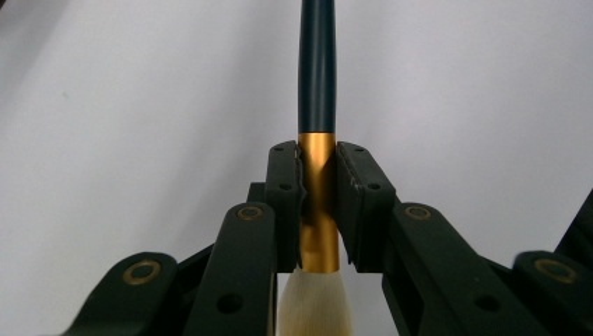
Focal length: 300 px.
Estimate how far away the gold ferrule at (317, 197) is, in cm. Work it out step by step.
Physical span ≈ 4.1 cm
Edge pixels: (317, 133), (319, 272)
Span in pixels = √((319 - 317)² + (272 - 133)²) = 139 px
Depth = focal length · physical span / span in pixels = 300 · 4.1 / 139 = 8.8 cm
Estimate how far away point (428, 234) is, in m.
0.066
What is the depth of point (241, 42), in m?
0.162
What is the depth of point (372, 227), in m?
0.078
